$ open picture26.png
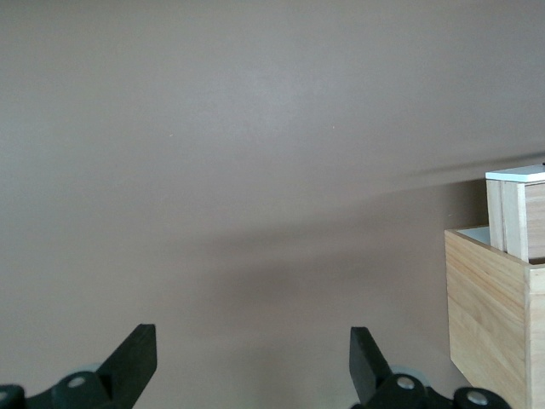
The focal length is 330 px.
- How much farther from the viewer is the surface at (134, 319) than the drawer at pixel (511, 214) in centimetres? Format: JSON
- {"value_cm": 19.5}
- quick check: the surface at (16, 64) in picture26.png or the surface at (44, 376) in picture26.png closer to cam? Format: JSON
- {"value": "surface at (16, 64) in picture26.png"}
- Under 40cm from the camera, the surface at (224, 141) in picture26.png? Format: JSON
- {"value": false}
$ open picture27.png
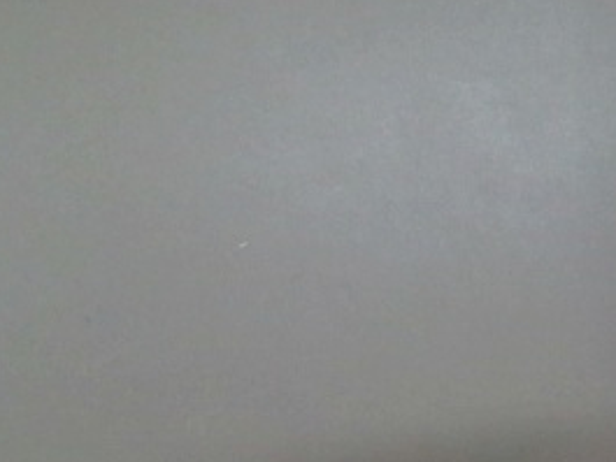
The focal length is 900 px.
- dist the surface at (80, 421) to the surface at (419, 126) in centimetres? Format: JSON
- {"value_cm": 28.1}
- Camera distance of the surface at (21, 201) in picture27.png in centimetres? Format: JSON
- {"value_cm": 59.5}
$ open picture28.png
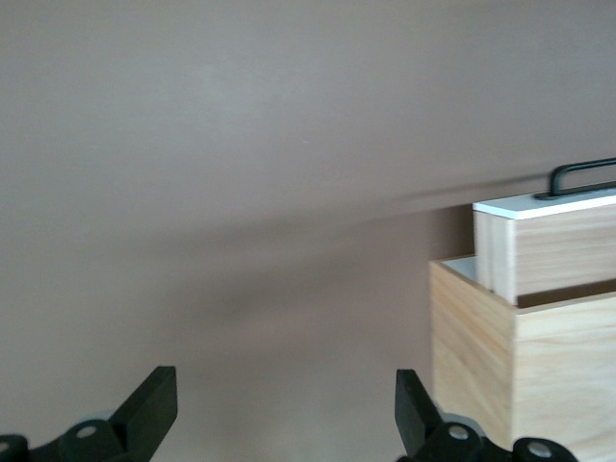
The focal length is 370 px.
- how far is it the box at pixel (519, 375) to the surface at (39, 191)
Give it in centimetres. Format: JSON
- {"value_cm": 61.4}
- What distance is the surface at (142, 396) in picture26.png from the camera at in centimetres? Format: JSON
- {"value_cm": 63.4}
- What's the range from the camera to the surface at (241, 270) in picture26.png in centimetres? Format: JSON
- {"value_cm": 59.0}
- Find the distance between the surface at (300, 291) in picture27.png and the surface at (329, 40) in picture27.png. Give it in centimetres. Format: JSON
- {"value_cm": 14.9}
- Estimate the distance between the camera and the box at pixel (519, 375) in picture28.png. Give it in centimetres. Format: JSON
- {"value_cm": 40.7}
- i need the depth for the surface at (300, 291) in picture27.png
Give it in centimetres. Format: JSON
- {"value_cm": 56.1}
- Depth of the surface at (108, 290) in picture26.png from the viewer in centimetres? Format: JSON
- {"value_cm": 59.9}
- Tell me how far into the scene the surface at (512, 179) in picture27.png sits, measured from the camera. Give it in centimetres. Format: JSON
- {"value_cm": 53.6}
